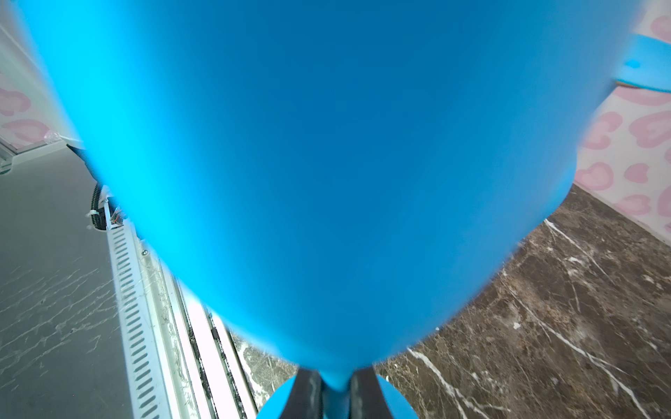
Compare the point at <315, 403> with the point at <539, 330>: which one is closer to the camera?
the point at <315, 403>
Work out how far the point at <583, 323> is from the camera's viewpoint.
354 mm
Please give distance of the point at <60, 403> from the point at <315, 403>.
459 mm
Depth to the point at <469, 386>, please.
313 mm
